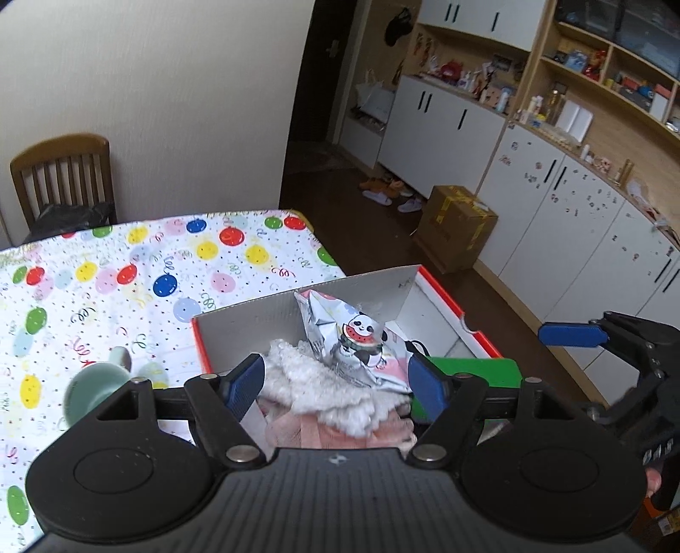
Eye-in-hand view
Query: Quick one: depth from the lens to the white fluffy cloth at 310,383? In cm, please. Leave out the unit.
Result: 22.1
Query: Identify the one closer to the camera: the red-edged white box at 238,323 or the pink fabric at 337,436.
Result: pink fabric
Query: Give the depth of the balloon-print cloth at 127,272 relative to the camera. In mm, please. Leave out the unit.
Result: 396
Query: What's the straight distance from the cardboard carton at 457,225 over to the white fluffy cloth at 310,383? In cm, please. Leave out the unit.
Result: 159.4
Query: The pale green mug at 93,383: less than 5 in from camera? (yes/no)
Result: no
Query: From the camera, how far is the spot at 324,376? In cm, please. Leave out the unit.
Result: 22.7
